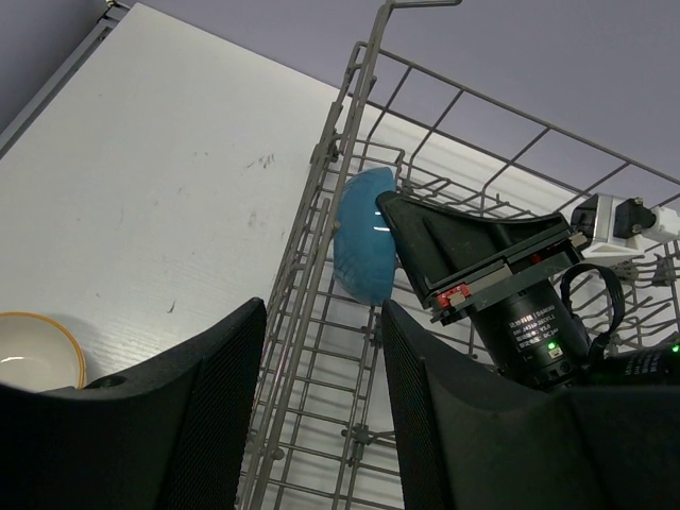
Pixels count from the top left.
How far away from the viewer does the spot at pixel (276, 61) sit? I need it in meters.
Roughly 0.593 m.

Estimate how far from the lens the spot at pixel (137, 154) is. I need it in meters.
About 0.473 m from the camera.

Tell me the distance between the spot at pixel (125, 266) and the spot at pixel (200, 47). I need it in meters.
They're about 0.333 m apart.

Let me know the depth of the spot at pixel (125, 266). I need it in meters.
I'd say 0.418 m.

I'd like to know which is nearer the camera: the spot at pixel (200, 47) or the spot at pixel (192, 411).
The spot at pixel (192, 411) sits closer.

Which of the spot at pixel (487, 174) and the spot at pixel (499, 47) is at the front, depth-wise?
The spot at pixel (499, 47) is closer.

